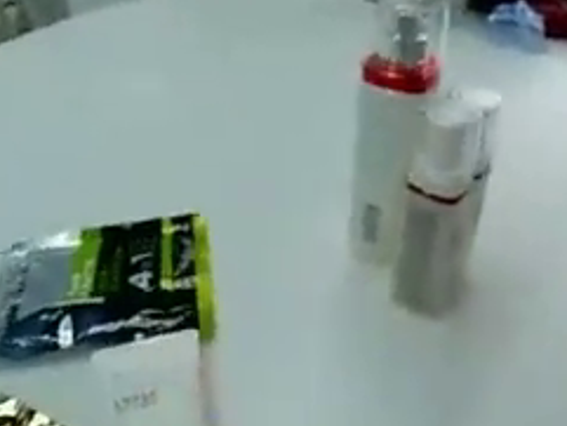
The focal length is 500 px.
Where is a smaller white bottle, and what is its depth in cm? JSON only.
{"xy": [436, 213], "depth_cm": 24.5}
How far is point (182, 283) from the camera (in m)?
0.30
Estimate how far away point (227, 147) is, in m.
0.43
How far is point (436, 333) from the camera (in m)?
0.28
